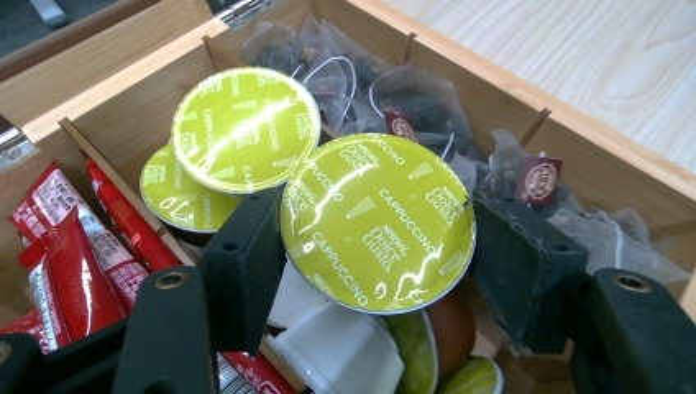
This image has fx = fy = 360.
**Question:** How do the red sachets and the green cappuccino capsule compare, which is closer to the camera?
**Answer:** The green cappuccino capsule is closest.

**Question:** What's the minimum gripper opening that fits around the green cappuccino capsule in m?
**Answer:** About 0.047 meters.

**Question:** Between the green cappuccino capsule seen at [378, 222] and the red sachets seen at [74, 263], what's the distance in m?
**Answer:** Looks like 0.094 meters.

